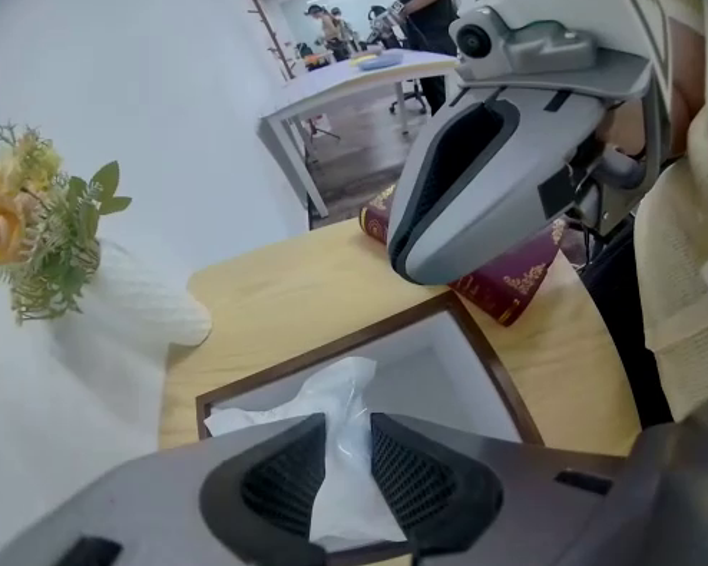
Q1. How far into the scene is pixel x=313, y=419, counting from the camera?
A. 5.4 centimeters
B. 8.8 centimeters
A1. B. 8.8 centimeters

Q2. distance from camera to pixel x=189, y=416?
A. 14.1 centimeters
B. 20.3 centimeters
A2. B. 20.3 centimeters

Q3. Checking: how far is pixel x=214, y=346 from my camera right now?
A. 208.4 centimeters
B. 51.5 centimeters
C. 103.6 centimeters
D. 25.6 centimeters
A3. D. 25.6 centimeters

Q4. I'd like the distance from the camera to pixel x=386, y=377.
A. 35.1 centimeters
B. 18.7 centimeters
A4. B. 18.7 centimeters

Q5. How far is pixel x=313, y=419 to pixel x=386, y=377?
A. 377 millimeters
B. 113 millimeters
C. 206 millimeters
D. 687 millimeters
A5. B. 113 millimeters

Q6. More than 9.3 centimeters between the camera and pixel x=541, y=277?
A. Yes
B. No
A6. A. Yes

